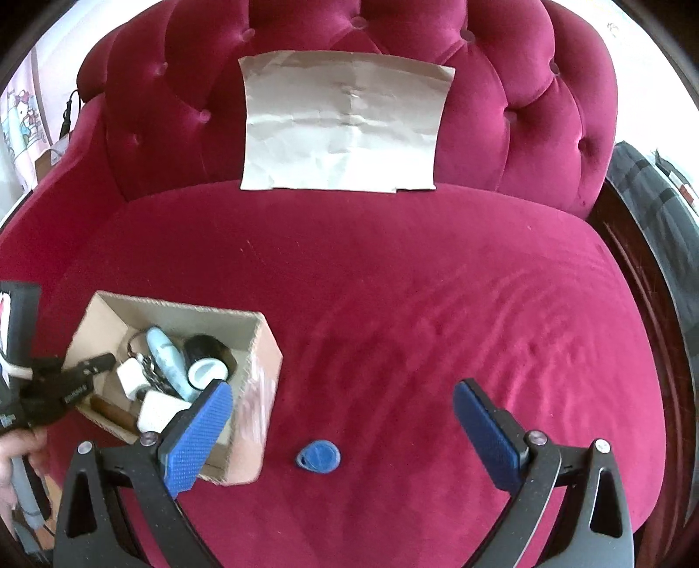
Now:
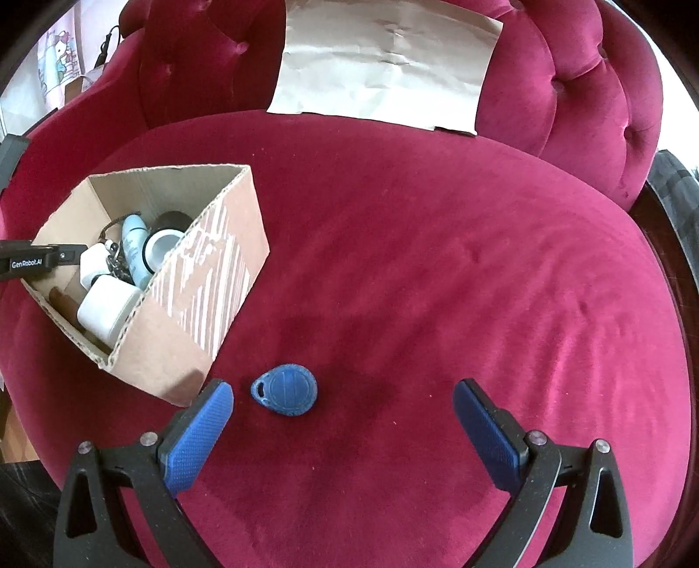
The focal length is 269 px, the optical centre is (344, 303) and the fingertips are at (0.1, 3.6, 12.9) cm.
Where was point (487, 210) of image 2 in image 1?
[449, 281]
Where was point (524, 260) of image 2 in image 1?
[481, 321]
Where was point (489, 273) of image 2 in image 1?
[451, 342]
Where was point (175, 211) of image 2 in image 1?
[201, 335]
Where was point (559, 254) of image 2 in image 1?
[513, 305]
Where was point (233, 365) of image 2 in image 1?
[279, 446]
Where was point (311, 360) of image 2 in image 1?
[331, 434]
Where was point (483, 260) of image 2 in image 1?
[445, 332]
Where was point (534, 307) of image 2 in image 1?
[488, 362]
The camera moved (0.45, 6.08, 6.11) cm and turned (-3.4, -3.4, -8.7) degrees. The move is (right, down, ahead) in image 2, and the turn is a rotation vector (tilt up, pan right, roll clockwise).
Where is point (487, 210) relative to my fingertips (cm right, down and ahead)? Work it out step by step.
Same point in image 1: (449, 281)
Lens distortion: too large to triangulate
Depth ≈ 20.4 cm
Right of the camera ≈ 12.7 cm
Down from the camera ≈ -8.2 cm
Offset = (right, down, depth) − fingertips = (12.7, -8.2, 20.4) − (0.1, 3.6, 12.9) = (12.6, -11.8, 7.5) cm
Between the fingers? no
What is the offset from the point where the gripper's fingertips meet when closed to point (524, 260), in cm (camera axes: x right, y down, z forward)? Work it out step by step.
Same point in image 1: (481, 321)
Lens distortion: too large to triangulate
Depth ≈ 17.7 cm
Right of the camera ≈ 14.3 cm
Down from the camera ≈ -3.4 cm
Offset = (right, down, depth) − fingertips = (14.3, -3.4, 17.7) − (0.1, 3.6, 12.9) = (14.2, -7.0, 4.8) cm
Between the fingers? no
